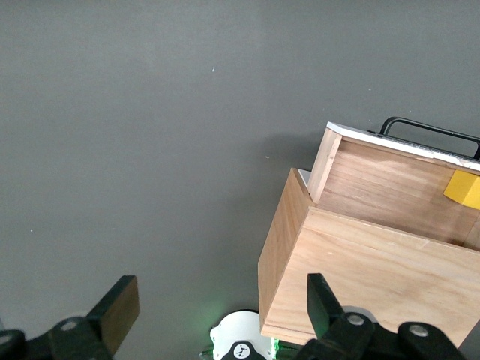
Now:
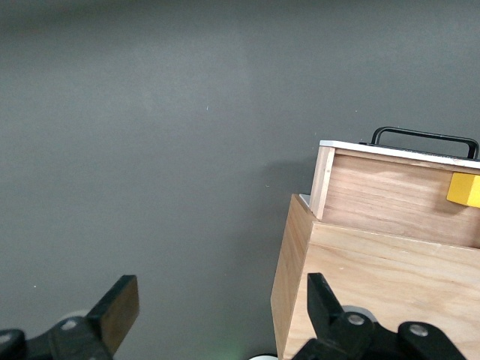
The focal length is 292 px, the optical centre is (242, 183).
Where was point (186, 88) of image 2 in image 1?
[192, 44]
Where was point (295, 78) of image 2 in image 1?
[311, 46]
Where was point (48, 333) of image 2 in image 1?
on the gripper
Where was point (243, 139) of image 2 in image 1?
[248, 107]
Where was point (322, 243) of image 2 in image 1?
[315, 228]
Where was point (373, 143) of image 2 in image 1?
[381, 133]
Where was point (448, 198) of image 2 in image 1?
[445, 193]
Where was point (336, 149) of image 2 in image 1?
[343, 137]
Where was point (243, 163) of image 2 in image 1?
[245, 132]
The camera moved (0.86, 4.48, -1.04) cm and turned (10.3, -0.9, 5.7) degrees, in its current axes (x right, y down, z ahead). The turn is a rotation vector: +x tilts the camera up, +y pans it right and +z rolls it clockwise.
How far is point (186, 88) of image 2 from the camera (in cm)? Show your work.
In image 1: (192, 44)
Lens distortion: small
Without the rotation = (192, 44) rotated by (-10.3, 0.9, -5.7) degrees = (190, 109)
Shift in y = 109 - 88 = 21 px
Pixels from centre = 109 - 183 = -74 px
Depth = (focal length × move down - pixels from centre × move ahead) / shift = (292 × 4.48 - (-74) × (-1.04)) / 21 = (1308.16 - 76.96) / 21 = 1231.2 / 21 = 58.6 cm
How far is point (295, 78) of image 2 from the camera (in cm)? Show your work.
In image 1: (311, 46)
Lens distortion: small
Without the rotation = (311, 46) rotated by (-10.3, 0.9, -5.7) degrees = (301, 99)
Shift in y = 99 - 78 = 21 px
Pixels from centre = 99 - 183 = -84 px
Depth = (focal length × move down - pixels from centre × move ahead) / shift = (292 × 4.48 - (-84) × (-1.04)) / 21 = (1308.16 - 87.36) / 21 = 1220.8 / 21 = 58.1 cm
